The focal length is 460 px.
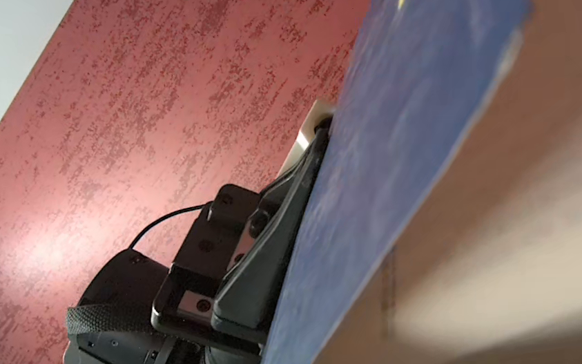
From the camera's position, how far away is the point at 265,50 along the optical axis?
22.76 inches

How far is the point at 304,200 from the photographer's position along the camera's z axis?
18.0 centimetres

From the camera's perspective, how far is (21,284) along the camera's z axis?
71.7 cm

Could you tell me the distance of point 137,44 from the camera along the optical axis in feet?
2.03

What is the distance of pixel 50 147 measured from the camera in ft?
2.21

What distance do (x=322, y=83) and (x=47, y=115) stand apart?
0.36 m

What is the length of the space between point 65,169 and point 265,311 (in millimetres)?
549

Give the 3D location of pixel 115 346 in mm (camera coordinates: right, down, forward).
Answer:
(-94, 85, 291)

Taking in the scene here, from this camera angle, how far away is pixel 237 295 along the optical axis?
0.650 feet

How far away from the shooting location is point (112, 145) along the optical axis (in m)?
0.65

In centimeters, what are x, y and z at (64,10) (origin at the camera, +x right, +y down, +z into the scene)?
(-27.4, -20.4, 63.7)

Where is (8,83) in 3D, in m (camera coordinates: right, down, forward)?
(-0.351, -0.122, 0.674)

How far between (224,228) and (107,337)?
0.10 m

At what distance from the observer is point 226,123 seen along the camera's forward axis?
605 millimetres

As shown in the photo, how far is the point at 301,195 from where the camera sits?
0.18 meters
